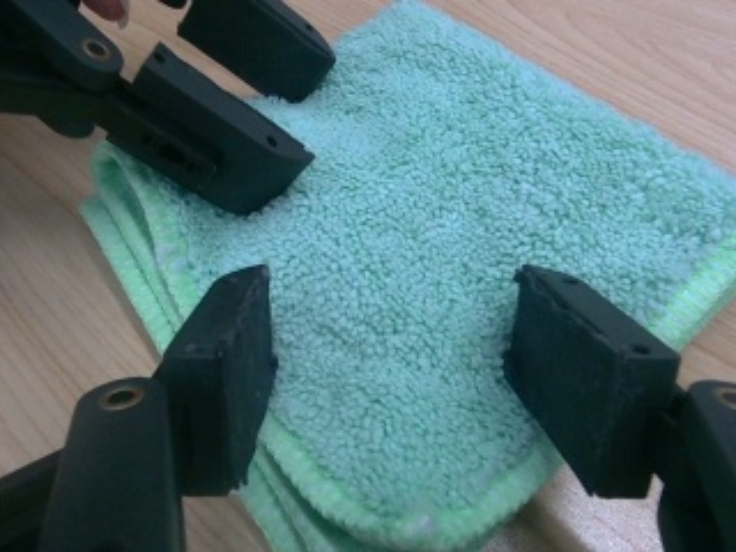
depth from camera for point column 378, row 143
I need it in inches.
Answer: 4.9 in.
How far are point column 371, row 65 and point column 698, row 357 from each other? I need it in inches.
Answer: 4.4 in.
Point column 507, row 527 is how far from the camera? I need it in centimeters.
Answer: 9.6 cm.
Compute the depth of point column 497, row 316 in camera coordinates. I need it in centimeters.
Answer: 9.5 cm.
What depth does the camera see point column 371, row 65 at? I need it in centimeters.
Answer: 14.4 cm.
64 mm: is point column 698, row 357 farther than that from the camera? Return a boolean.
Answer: True
